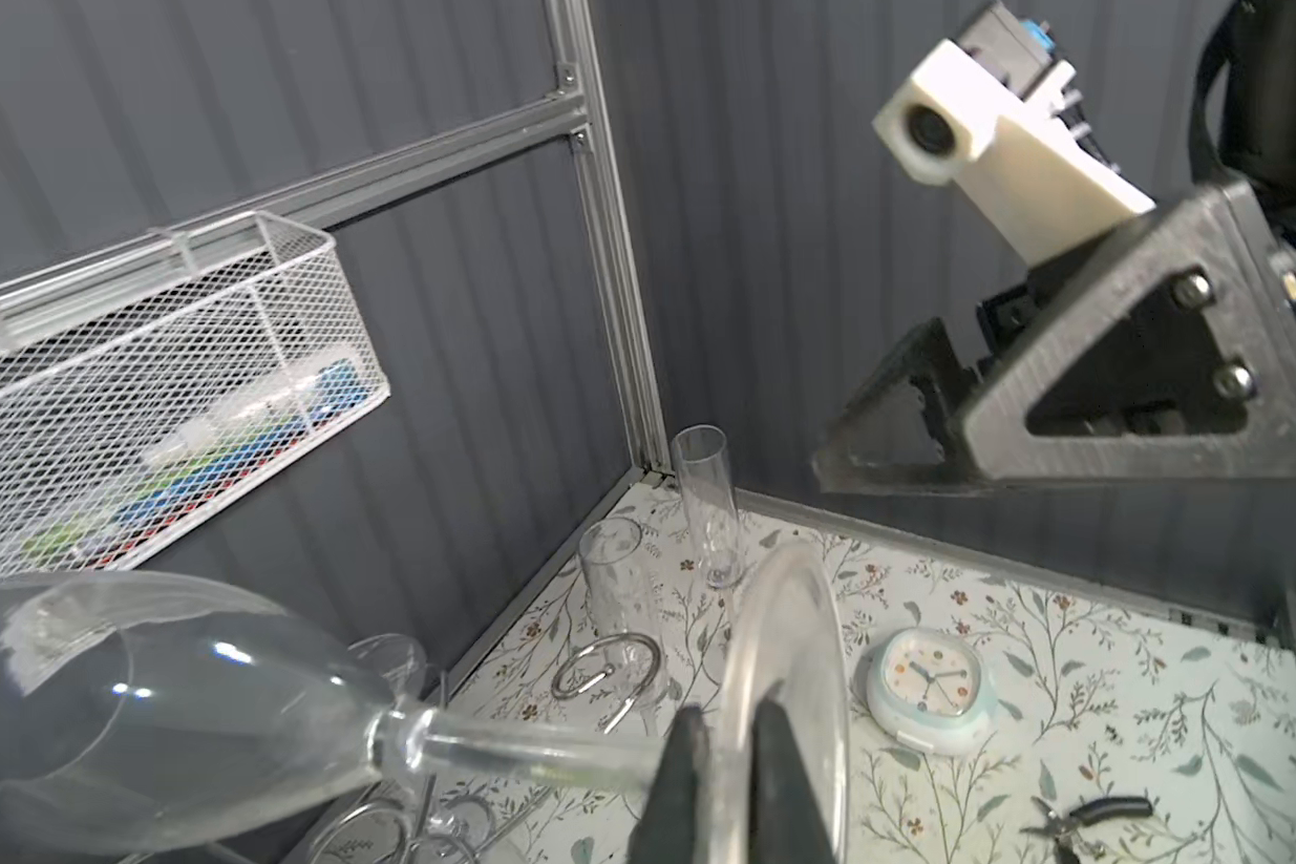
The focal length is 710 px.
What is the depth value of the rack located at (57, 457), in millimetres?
Roughly 365 millimetres.
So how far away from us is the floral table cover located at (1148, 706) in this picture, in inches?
Roughly 23.5 inches.
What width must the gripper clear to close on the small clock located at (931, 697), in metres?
Roughly 0.106 metres.
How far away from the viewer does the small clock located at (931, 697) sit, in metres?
Roughly 0.596 metres.
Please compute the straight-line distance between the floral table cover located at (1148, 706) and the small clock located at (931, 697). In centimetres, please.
Roughly 18.5 centimetres.
